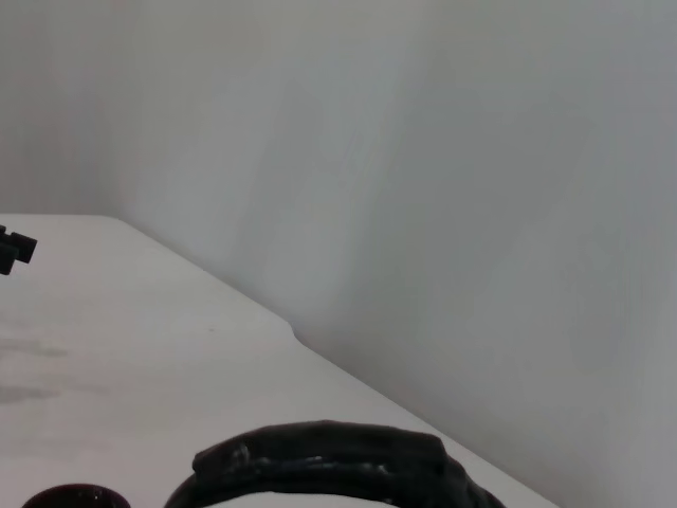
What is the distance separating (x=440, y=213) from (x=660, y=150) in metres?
0.192

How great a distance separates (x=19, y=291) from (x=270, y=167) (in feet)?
0.958

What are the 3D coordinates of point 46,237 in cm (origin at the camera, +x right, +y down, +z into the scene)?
(-38.2, -2.3, 82.3)

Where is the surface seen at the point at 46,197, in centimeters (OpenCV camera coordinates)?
(-54.9, -10.7, 118.4)

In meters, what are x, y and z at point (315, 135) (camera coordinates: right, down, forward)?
(-0.032, -0.129, 0.692)

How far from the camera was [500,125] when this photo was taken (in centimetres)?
53.9

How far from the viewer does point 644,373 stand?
0.463m

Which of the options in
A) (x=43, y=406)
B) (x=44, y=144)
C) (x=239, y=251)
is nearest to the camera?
(x=43, y=406)

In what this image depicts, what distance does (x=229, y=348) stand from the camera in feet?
2.023

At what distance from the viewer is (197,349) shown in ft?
1.963

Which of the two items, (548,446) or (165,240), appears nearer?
(548,446)

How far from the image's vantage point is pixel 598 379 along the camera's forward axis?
48.7 centimetres

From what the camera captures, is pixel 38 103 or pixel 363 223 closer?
pixel 363 223

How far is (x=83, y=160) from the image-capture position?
3.556 feet

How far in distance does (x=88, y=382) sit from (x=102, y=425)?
0.063 m

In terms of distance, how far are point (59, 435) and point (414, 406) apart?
31.0 centimetres

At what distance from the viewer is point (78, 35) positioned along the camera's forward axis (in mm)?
1034

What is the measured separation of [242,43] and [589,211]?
1.530ft

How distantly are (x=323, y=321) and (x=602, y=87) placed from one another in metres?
0.360

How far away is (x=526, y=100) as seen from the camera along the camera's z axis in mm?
522

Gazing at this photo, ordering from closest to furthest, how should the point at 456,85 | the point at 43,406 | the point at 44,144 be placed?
the point at 43,406
the point at 456,85
the point at 44,144

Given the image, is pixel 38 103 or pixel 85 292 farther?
pixel 38 103

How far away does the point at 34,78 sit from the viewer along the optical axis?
119.2cm
